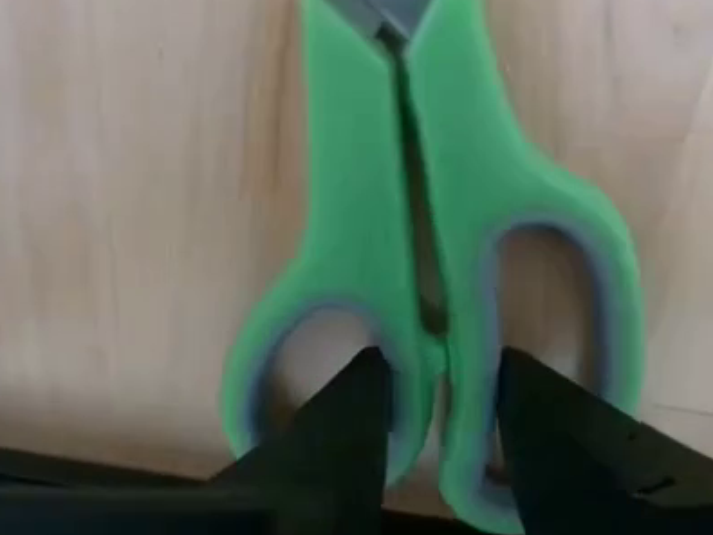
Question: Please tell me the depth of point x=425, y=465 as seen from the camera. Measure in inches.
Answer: 4.4 inches

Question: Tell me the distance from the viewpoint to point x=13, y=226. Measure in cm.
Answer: 10.1 centimeters

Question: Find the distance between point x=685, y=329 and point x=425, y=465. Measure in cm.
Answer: 5.2 centimeters

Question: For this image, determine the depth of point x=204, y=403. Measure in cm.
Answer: 11.1 centimeters

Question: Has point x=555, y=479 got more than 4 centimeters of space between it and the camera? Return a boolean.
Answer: true

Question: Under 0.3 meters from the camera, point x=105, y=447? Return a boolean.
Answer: true

